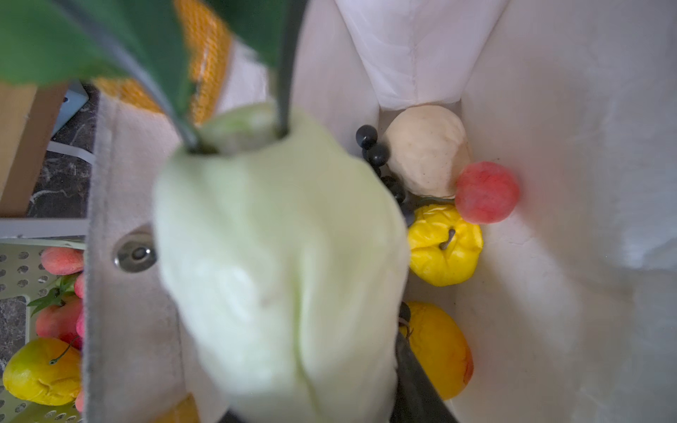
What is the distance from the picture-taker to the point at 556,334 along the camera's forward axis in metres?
0.13

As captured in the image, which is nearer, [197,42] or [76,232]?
[197,42]

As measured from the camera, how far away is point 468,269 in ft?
0.59

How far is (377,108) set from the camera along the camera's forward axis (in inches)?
8.93

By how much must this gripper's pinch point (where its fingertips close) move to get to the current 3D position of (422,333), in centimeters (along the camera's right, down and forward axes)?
(6.7, 4.0, 9.0)

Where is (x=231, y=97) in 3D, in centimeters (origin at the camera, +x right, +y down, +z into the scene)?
(-4.5, -4.4, 9.9)

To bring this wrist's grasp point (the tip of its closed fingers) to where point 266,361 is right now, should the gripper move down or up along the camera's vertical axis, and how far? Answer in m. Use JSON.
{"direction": "up", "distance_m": 0.019}

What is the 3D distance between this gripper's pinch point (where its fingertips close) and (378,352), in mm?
39

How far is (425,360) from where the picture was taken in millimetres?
174

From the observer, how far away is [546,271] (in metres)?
0.14

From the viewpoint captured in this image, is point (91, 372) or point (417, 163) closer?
point (91, 372)

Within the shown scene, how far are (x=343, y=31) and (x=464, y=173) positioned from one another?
117mm

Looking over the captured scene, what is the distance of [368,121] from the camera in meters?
0.22

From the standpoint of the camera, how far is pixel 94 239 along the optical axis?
8.3cm

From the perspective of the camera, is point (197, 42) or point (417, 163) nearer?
point (197, 42)

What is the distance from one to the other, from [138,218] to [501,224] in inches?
8.42

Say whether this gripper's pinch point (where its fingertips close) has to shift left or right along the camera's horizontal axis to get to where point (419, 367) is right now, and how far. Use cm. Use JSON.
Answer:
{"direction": "right", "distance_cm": 2.4}

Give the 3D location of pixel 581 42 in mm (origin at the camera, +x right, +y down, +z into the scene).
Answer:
(101, -65, 98)

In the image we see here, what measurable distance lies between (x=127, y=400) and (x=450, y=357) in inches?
7.51

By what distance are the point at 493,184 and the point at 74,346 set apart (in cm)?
44.4

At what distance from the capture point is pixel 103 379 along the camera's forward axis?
87mm

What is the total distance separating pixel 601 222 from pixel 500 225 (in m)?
0.07

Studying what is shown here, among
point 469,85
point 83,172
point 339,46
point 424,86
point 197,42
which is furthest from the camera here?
point 83,172

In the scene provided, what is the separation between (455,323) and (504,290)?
0.05 meters

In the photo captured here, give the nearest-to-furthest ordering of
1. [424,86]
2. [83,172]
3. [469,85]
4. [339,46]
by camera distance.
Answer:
[339,46], [424,86], [469,85], [83,172]

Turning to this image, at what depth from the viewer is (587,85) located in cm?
9.9

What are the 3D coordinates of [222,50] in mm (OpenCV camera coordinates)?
(-44, -56, 89)
